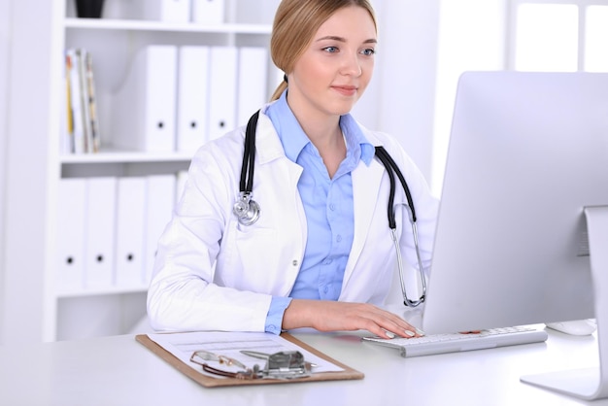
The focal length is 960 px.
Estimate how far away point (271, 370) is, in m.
1.434
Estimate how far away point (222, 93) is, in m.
3.111
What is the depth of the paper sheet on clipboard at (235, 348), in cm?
160.5
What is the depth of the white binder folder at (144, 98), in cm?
303.9
